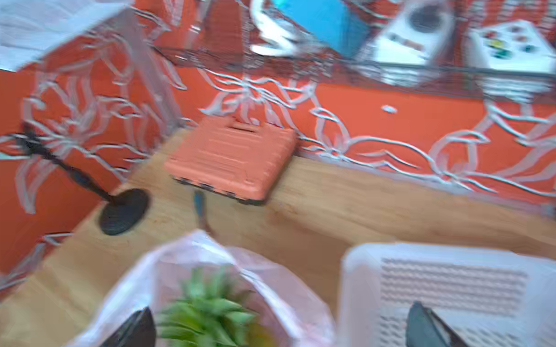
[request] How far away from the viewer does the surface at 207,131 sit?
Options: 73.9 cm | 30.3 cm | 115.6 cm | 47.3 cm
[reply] 73.9 cm
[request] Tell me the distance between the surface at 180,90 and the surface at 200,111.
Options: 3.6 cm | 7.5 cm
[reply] 7.5 cm
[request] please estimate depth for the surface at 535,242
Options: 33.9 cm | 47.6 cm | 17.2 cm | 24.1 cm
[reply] 47.6 cm
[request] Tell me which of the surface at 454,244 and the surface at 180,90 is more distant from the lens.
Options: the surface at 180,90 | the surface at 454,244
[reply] the surface at 180,90
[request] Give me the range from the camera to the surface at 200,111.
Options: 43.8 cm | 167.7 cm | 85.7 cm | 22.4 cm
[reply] 85.7 cm
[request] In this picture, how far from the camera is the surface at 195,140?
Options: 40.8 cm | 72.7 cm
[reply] 72.7 cm
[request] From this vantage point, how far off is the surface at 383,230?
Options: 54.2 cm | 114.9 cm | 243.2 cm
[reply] 54.2 cm
